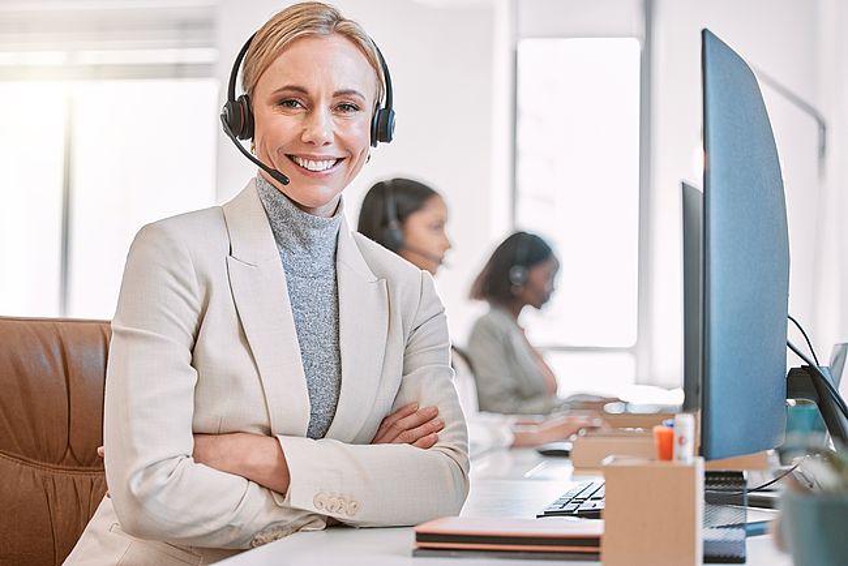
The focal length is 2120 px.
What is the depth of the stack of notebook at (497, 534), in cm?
190.1
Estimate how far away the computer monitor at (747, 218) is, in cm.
193.7
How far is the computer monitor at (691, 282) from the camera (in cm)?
251.1
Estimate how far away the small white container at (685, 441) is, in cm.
174.8
